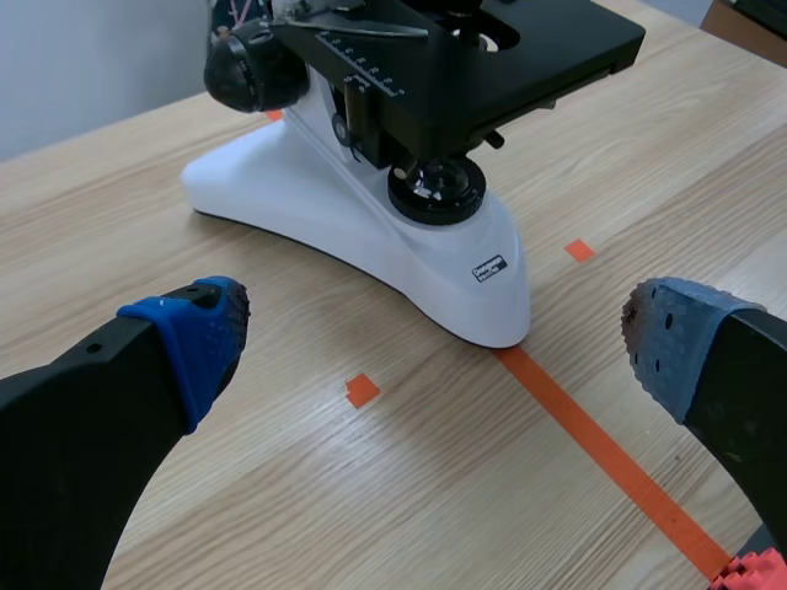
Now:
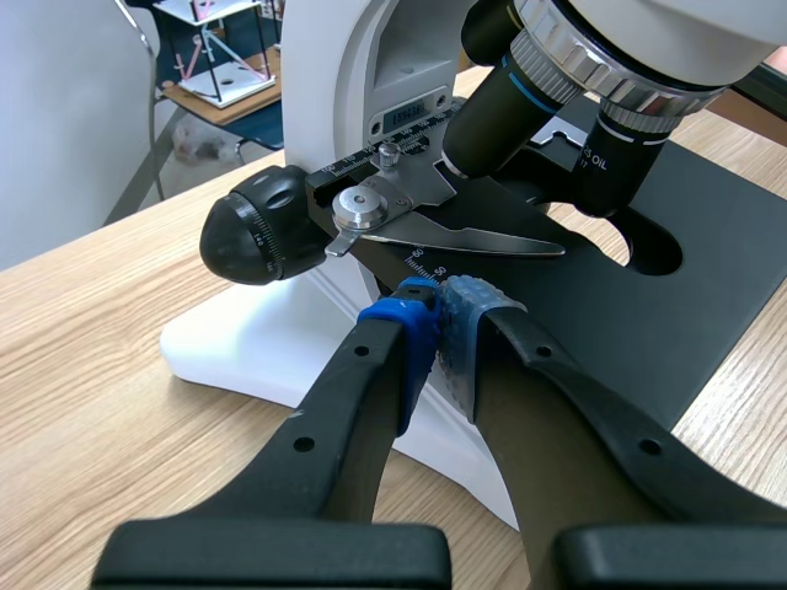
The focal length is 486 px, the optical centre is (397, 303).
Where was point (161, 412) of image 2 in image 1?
[182, 235]
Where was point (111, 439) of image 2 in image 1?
[142, 250]
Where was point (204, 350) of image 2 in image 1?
[213, 180]
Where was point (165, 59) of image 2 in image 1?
[222, 8]
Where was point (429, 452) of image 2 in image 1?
[375, 258]
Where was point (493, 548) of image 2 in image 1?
[423, 342]
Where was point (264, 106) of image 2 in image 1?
hidden
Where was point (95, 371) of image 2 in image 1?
[135, 207]
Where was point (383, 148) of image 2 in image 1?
out of view
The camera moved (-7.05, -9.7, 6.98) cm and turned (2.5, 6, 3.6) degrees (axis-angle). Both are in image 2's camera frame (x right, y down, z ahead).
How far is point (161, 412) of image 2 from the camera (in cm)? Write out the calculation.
Match in image 1: (182, 235)
Lens distortion: small
With the camera's turn undone = (182, 235) rotated by (-2.5, -6, -3.6) degrees = (116, 269)
Parallax in y = 269 - 412 = -143 px
Pixels from centre = 269 - 303 = -34 px
Depth = (focal length × move down - pixels from centre × move ahead) / parallax = (486 × (-9.7) - (-34) × 6.98) / (-143) = (-4714.2 - (-237.32)) / (-143) = -4476.88 / (-143) = 31.3 cm
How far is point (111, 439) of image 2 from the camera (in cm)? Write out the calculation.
Match in image 1: (142, 250)
Lens distortion: small
With the camera's turn undone = (142, 250) rotated by (-2.5, -6, -3.6) degrees = (72, 287)
Parallax in y = 287 - 439 = -152 px
Pixels from centre = 287 - 303 = -16 px
Depth = (focal length × move down - pixels from centre × move ahead) / parallax = (486 × (-9.7) - (-16) × 6.98) / (-152) = (-4714.2 - (-111.68)) / (-152) = -4602.52 / (-152) = 30.3 cm
